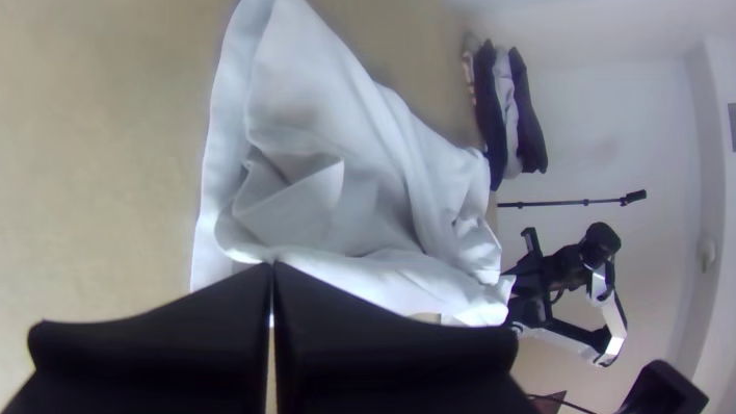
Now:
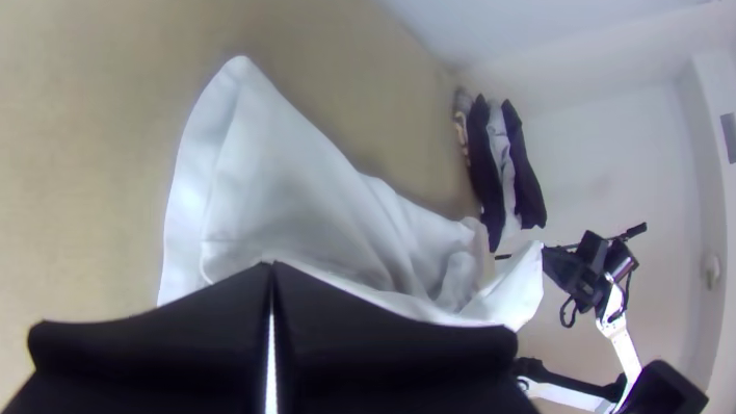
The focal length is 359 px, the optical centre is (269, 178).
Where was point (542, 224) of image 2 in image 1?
[543, 169]
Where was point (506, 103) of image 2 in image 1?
[513, 50]
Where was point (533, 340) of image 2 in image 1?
hidden
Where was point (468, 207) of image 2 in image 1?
[473, 139]
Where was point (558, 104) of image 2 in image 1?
[566, 63]
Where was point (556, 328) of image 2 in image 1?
hidden
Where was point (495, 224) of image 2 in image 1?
[497, 162]
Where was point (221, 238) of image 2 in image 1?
[260, 115]
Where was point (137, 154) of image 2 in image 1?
[192, 40]
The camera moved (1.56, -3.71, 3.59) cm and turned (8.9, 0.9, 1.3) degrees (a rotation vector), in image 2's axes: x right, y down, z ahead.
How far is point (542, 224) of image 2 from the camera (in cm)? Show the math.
Match in image 1: (543, 169)
Lens distortion: too large to triangulate
Depth ~ 65.6 cm
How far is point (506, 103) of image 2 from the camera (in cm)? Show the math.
Match in image 1: (513, 50)
Lens distortion: too large to triangulate
Depth ~ 68.9 cm
